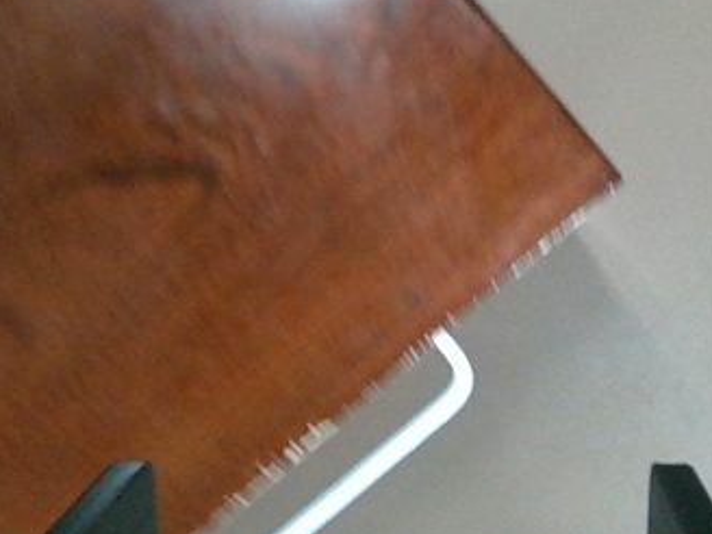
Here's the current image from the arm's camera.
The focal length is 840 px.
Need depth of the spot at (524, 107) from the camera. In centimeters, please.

30.0 centimeters.

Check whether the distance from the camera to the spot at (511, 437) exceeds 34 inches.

Nope.

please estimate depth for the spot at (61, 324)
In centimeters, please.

32.0 centimeters.

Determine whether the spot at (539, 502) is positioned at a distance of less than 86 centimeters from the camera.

Yep.

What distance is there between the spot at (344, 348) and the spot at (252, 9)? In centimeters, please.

12.8 centimeters.

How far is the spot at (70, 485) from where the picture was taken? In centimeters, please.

32.5 centimeters.

